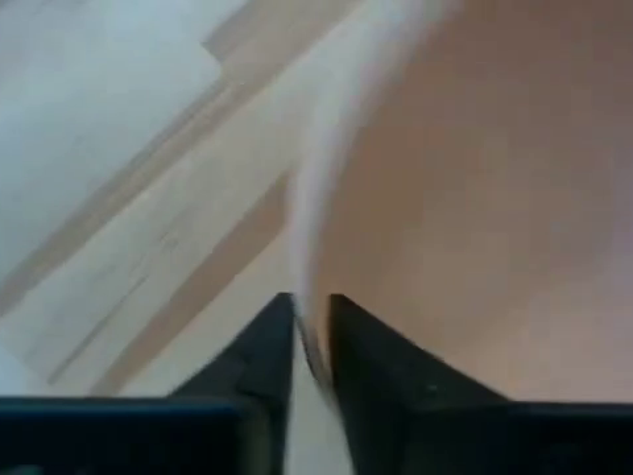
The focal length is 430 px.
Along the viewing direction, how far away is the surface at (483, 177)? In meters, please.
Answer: about 0.122 meters
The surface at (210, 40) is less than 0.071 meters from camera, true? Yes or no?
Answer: no
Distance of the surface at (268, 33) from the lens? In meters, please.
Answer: about 0.167 meters
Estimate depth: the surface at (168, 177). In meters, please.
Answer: about 0.149 meters
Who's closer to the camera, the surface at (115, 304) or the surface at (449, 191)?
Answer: the surface at (449, 191)
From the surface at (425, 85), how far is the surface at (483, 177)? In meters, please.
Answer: about 0.030 meters
